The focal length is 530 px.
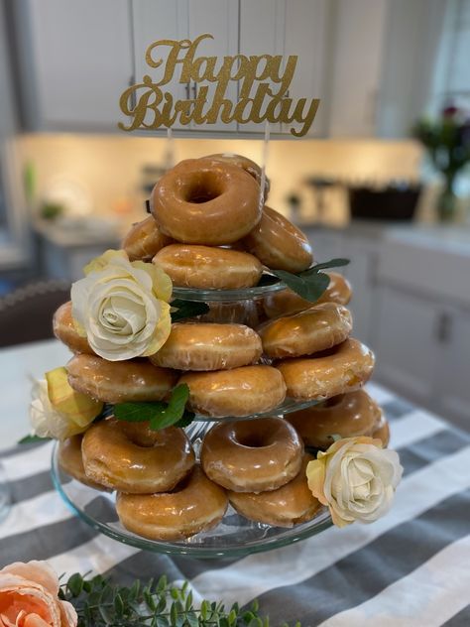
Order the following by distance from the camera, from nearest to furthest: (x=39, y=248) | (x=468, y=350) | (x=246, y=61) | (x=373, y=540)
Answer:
(x=246, y=61) < (x=373, y=540) < (x=468, y=350) < (x=39, y=248)

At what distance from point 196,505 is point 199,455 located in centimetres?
7

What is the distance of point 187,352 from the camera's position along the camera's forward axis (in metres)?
0.50

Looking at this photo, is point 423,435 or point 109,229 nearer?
point 423,435

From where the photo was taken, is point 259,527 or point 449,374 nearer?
point 259,527

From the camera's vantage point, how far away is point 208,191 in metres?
0.58

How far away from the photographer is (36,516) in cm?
73

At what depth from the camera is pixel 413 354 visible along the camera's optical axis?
218cm

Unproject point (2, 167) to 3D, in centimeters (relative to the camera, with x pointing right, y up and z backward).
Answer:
(-99, 62, -226)

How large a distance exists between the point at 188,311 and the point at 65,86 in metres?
1.86

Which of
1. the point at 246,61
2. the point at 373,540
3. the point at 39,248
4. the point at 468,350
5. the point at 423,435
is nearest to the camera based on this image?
the point at 246,61

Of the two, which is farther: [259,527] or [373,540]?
[373,540]

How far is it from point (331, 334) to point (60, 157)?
2.21 metres

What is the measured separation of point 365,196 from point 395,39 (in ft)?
2.28

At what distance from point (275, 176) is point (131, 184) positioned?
2.55ft

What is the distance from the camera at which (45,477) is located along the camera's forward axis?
2.67 feet

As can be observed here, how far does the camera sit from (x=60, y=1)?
73.2 inches

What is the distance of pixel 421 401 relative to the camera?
2.19 metres

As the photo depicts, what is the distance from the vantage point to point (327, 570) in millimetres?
646

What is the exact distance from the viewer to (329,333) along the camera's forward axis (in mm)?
556

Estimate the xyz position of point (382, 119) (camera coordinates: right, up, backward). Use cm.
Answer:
(68, 89, -245)

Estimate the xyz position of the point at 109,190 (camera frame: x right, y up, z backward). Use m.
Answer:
(-0.61, 0.60, -2.59)

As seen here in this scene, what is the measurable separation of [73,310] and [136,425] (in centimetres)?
16
